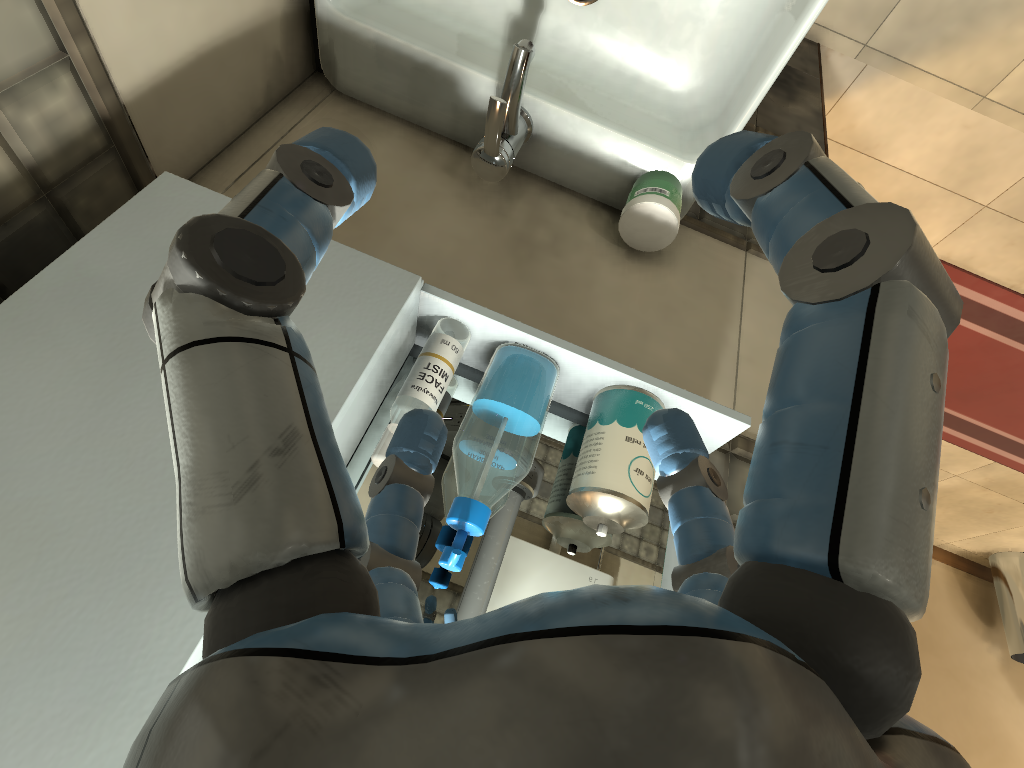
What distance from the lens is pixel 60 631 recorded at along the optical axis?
0.23 m

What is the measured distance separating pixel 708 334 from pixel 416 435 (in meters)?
0.52

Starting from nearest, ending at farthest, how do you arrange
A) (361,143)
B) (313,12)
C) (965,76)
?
1. (361,143)
2. (313,12)
3. (965,76)

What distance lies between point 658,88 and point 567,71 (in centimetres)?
11.3

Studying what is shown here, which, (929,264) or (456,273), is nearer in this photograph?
(929,264)

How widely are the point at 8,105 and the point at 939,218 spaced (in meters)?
1.85

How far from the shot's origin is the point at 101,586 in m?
0.24

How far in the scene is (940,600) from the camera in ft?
8.24

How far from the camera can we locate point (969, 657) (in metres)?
2.39

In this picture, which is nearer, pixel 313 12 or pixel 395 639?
pixel 395 639

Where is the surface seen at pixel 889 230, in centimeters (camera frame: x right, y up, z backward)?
(4.2, 1.7, -5.5)

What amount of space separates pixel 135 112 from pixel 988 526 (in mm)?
3402

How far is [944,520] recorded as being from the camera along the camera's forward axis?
245.6cm

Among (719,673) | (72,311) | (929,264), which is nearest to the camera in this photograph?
(719,673)

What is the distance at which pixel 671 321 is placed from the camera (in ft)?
1.92

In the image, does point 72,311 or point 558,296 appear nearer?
point 72,311

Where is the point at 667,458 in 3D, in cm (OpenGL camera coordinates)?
(4.3, -2.1, -13.8)

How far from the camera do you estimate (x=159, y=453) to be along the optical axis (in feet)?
0.91

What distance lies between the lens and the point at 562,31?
588 millimetres

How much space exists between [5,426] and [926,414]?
384 mm

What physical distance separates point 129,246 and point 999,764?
11.465ft

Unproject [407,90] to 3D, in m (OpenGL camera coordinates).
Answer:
(-0.132, 0.370, -0.623)

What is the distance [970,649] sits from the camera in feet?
7.92
